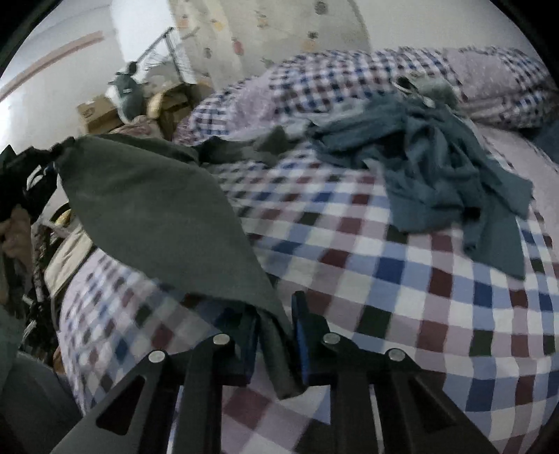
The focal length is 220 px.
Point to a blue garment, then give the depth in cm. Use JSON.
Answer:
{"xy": [436, 167], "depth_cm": 16.8}

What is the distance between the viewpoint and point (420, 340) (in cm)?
11.5

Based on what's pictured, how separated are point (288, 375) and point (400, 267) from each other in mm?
126

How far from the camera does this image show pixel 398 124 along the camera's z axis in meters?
0.22

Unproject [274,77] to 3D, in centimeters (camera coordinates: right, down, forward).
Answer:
(-0.5, -58.6, 60.5)

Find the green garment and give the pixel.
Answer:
[157, 217]

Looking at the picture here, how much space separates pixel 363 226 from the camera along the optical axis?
0.676ft

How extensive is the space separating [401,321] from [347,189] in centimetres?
18.2

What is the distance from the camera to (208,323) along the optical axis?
155mm

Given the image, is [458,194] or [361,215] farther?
[361,215]

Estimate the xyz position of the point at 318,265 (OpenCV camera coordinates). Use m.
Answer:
(0.037, 0.021, 0.186)

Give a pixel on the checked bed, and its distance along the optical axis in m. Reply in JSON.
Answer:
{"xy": [401, 286], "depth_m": 0.150}

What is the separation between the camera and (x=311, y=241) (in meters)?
0.21

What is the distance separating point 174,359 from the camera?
0.209ft

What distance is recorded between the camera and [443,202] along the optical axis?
0.513ft

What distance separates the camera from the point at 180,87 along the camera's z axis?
1.11 m

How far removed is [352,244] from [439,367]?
134 mm

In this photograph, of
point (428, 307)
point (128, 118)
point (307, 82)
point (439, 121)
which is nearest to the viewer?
point (428, 307)

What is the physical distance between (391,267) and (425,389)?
0.14 m

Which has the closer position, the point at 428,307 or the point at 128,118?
the point at 428,307
